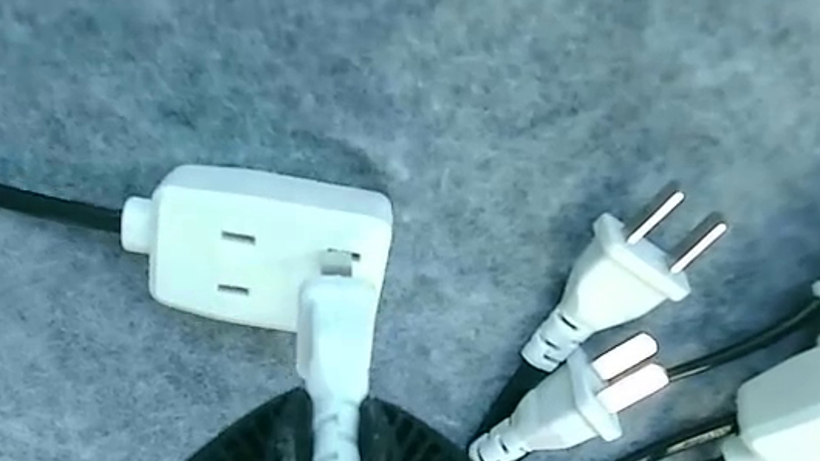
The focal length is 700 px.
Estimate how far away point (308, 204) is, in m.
0.138
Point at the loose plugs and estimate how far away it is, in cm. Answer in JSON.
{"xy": [625, 279], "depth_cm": 15.0}
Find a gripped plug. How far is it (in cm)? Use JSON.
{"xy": [333, 344], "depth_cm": 13.1}
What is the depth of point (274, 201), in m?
0.136
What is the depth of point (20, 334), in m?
0.172
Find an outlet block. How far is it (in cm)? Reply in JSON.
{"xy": [266, 249], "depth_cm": 14.1}
